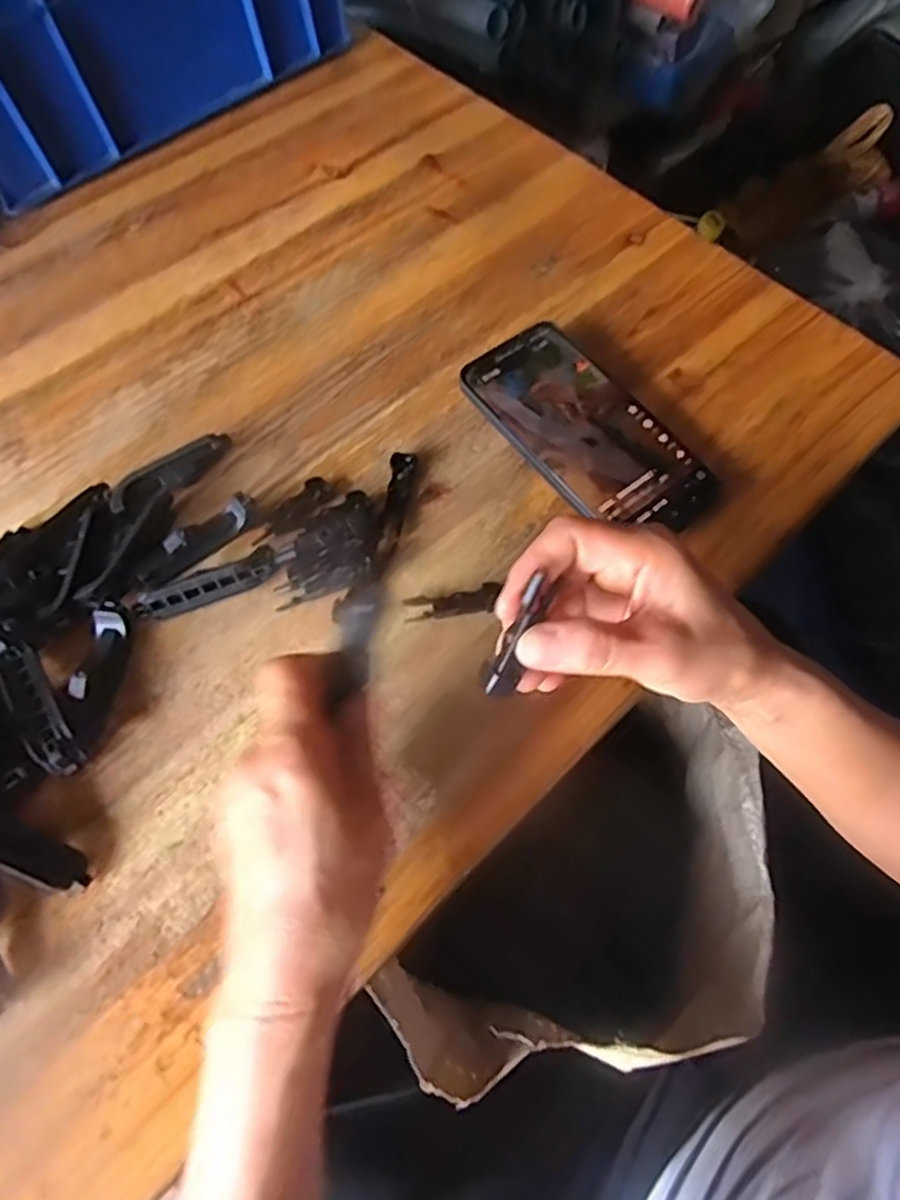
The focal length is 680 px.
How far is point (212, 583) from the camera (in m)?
0.358
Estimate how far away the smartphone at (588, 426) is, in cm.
40.6
